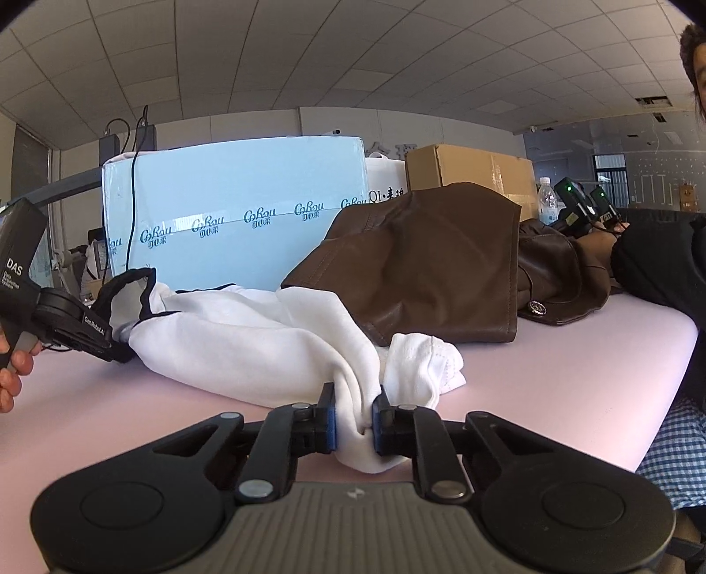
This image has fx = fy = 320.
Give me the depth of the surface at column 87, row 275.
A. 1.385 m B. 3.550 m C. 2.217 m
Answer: C. 2.217 m
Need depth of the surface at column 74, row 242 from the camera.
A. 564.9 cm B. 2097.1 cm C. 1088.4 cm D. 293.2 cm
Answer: D. 293.2 cm
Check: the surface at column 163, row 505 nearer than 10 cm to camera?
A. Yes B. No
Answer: A. Yes
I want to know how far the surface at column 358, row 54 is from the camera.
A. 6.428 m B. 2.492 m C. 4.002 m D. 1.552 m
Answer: B. 2.492 m
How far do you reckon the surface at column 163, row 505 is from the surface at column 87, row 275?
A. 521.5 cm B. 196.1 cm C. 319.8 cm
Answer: C. 319.8 cm
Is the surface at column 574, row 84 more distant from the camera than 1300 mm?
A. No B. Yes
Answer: B. Yes
